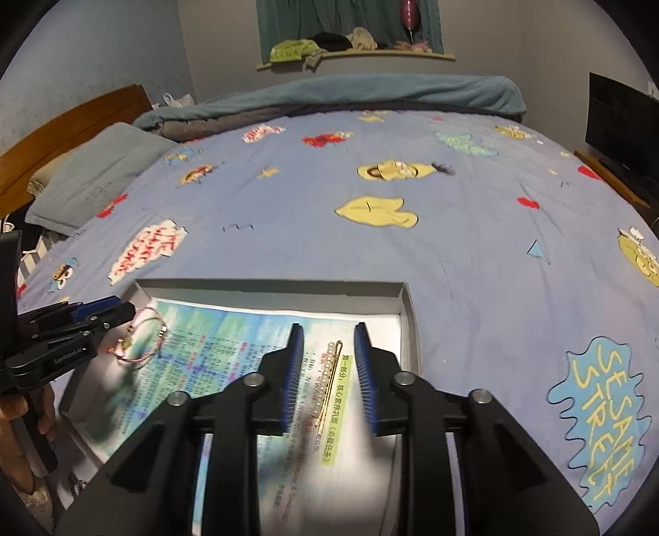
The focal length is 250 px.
> whats closer to the camera the spot at (293, 186) or the spot at (307, 407)
The spot at (307, 407).
> Say whether the spot at (439, 212) is located less than 0.2 m from the camera that shot this. (yes/no)
No.
> Estimate the true distance between the spot at (439, 212) and the spot at (475, 358).
~0.188 m.
> How much distance separates the camera from the spot at (136, 343)?
~0.206 m.
> how far past the spot at (300, 461) is the spot at (475, 358), depth-wise
~0.026 m.
